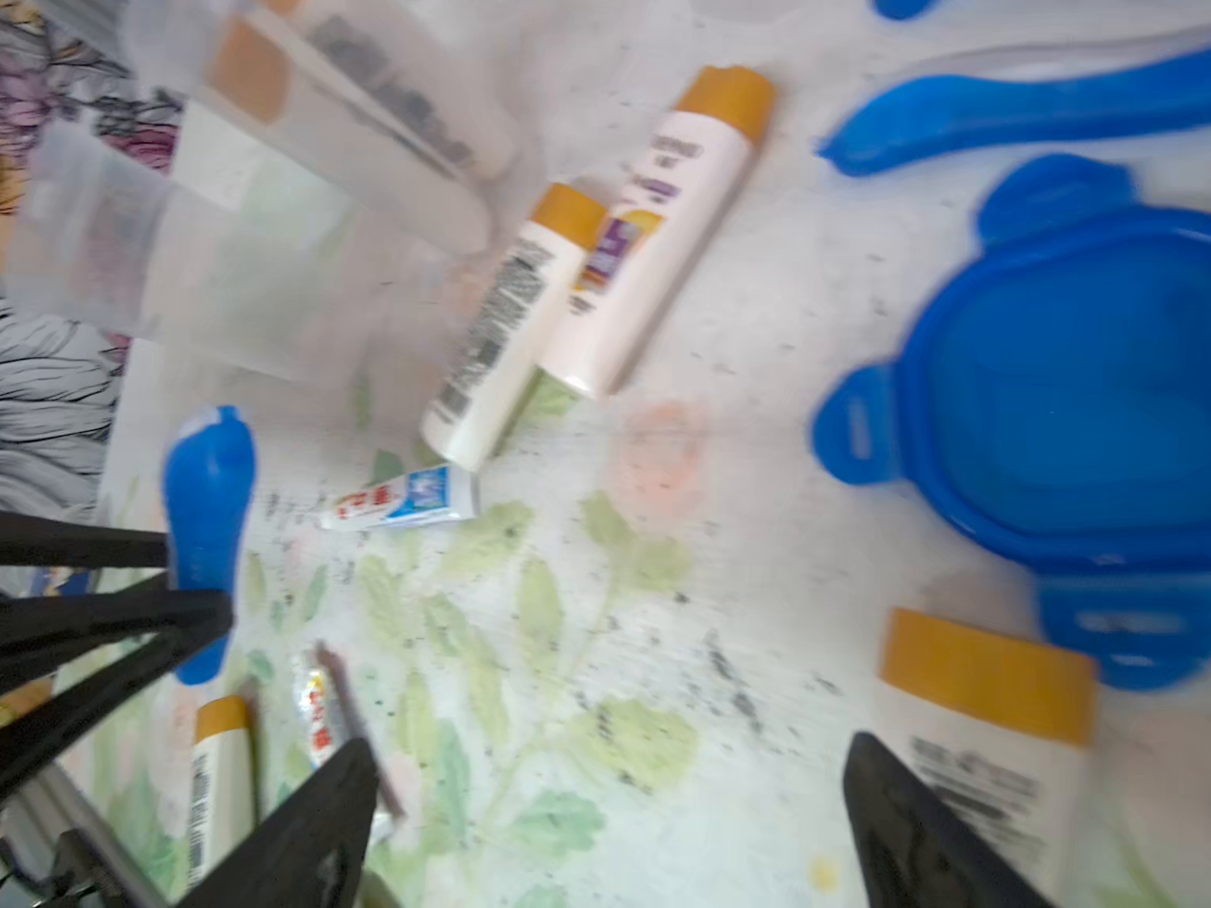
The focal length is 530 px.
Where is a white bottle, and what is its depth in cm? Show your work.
Location: (708, 138)
Edges: (617, 202), (696, 250)
Apparent span = sqrt((696 - 617)^2 + (250 - 202)^2) = 92 px
Real span ≈ 3.5 cm
Depth = focal length * real span / apparent span = 530 * 3.5 / 92 = 20.2 cm
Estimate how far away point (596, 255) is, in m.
0.204
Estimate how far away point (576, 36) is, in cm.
26.7
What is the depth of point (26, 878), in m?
0.455
